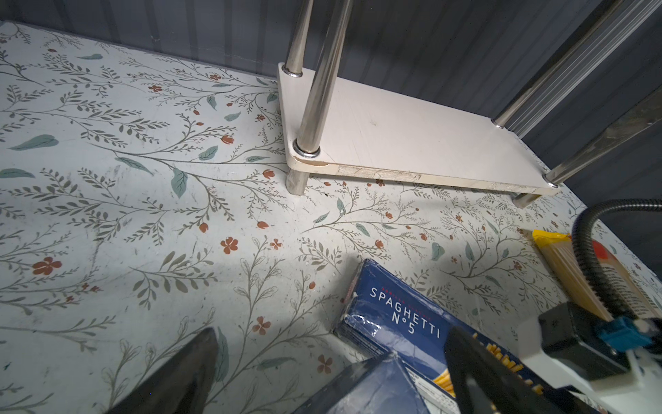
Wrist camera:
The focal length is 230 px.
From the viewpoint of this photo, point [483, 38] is 0.523 metres away.
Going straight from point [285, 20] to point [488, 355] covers 0.515 metres.
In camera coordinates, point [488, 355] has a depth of 0.076 metres.
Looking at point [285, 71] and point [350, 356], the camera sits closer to point [350, 356].
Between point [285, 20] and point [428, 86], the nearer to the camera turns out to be point [285, 20].
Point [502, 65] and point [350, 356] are 0.728 metres apart.
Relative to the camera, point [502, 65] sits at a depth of 0.589 metres.
